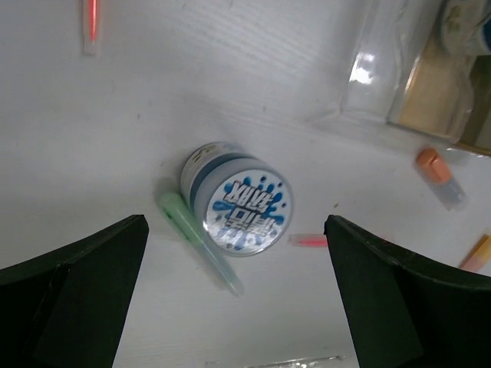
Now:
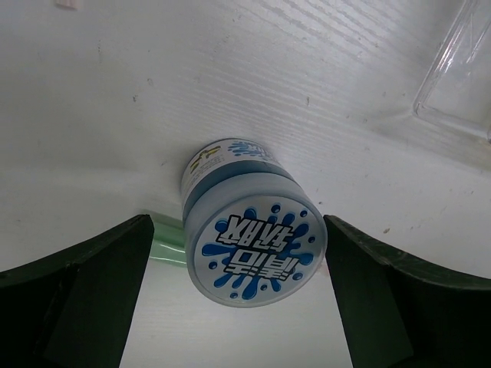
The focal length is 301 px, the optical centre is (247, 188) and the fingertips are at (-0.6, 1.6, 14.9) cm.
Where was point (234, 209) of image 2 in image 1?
[237, 177]
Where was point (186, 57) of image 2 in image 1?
[174, 84]
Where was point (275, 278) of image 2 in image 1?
[258, 234]
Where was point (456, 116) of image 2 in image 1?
[370, 112]
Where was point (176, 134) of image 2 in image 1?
[172, 140]
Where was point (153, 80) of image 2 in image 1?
[152, 101]
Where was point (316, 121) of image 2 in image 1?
[272, 124]
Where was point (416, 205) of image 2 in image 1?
[353, 182]
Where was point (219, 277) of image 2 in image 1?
[221, 229]
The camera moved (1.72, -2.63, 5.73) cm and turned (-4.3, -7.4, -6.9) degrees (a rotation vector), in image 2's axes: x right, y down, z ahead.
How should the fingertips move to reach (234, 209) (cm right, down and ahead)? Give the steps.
Match in image 1: (237, 177)
Lens distortion: small
With the camera's turn undone = (237, 177) rotated by (4.3, 7.4, 6.9) degrees = (279, 155)
Parallax in y = 155 - 209 = -54 px
Pixels from centre = 155 - 188 = -33 px
Depth = (focal length * move down - pixels from centre * move ahead) / parallax = (301 * (-2.63) - (-33) * 5.73) / (-54) = (-791.63 - (-189.09)) / (-54) = -602.54 / (-54) = 11.2 cm
Right of the camera = (x - centre x) * depth / focal length = (234 - 247) * 11.2 / 301 = -0.5 cm
Down from the camera = (y - centre y) * depth / focal length = (209 - 188) * 11.2 / 301 = 0.8 cm
From the fingertips = (right, down, depth) - fingertips = (-0.5, 0.8, 11.2) - (-0.6, 1.6, 14.9) = (0.1, -0.8, -3.7) cm
Between the fingers? no
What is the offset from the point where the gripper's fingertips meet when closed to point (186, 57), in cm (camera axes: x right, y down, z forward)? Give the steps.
Match in image 1: (174, 84)
Lens distortion: small
With the camera's turn undone = (174, 84) rotated by (4.3, 7.4, 6.9) degrees = (227, 55)
Parallax in x = 227 - 186 = 41 px
Pixels from centre = 227 - 247 = -20 px
Depth = (focal length * move right - pixels from centre * move ahead) / parallax = (301 * 1.72 - (-20) * 5.73) / 41 = (517.72 - (-114.6)) / 41 = 632.32 / 41 = 15.4 cm
Right of the camera = (x - centre x) * depth / focal length = (186 - 247) * 15.4 / 301 = -3.1 cm
Down from the camera = (y - centre y) * depth / focal length = (57 - 188) * 15.4 / 301 = -6.7 cm
From the fingertips = (right, down, depth) - fingertips = (-3.1, -6.7, 15.4) - (-0.6, 1.6, 14.9) = (-2.5, -8.3, 0.5) cm
Between the fingers? no
